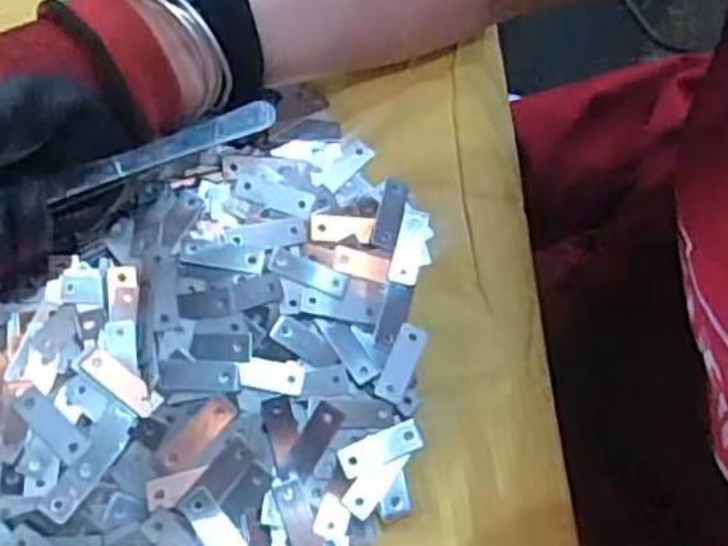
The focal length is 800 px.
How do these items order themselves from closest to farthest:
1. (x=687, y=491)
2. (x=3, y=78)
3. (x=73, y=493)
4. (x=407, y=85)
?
(x=3, y=78) < (x=73, y=493) < (x=407, y=85) < (x=687, y=491)

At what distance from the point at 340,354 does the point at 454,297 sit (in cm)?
5.7

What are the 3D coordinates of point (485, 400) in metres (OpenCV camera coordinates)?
(0.051, 0.053, 0.339)

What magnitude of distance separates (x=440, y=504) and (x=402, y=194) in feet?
0.457

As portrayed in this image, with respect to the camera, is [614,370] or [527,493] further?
[614,370]

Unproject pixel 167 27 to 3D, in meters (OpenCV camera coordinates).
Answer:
(-0.075, -0.094, 0.303)

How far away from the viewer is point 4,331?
326 millimetres

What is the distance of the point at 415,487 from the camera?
329 millimetres

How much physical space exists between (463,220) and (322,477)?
0.132 m

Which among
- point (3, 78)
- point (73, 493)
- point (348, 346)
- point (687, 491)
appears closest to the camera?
point (3, 78)

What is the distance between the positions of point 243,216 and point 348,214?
0.156ft

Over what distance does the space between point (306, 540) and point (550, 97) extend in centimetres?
31.7

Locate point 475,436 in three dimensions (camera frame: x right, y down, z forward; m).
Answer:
(0.046, 0.067, 0.334)

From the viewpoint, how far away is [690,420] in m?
0.468

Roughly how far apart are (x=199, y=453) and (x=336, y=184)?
5.43 inches

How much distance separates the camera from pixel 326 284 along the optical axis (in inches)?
13.88

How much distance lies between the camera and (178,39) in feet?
1.008

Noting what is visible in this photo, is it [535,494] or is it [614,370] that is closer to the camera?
[535,494]

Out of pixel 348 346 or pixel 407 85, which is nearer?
pixel 348 346

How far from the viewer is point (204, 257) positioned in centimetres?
34.8

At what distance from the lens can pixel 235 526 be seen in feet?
1.041

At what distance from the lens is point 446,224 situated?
14.59 inches

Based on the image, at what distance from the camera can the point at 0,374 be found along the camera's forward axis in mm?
320
